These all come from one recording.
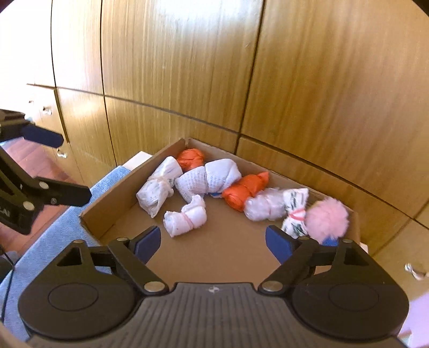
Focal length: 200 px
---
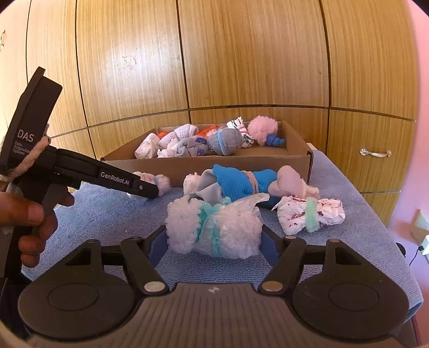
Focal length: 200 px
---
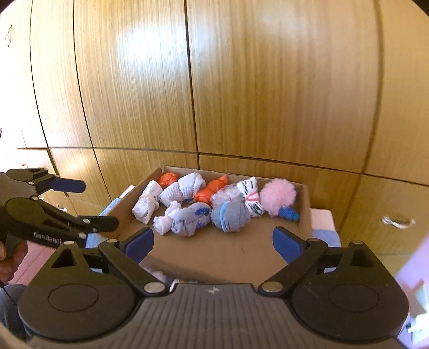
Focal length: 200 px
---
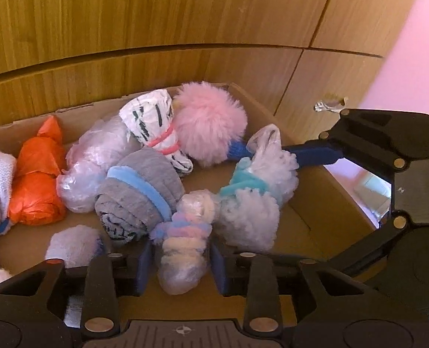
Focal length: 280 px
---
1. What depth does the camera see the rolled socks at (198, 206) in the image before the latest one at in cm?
30.2
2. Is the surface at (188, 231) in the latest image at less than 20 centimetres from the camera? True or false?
true
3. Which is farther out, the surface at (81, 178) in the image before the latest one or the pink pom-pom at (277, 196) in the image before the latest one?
surface at (81, 178) in the image before the latest one
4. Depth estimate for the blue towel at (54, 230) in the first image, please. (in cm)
19.8
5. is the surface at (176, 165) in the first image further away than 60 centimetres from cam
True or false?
false
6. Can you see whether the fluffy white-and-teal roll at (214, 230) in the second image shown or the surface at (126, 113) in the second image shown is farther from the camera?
surface at (126, 113) in the second image shown
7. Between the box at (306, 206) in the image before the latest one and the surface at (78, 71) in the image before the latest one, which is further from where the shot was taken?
surface at (78, 71) in the image before the latest one
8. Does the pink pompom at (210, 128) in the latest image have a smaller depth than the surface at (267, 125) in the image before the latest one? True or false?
true
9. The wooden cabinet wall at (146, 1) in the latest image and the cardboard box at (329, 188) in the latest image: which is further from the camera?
cardboard box
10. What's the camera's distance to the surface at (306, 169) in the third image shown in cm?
32.7
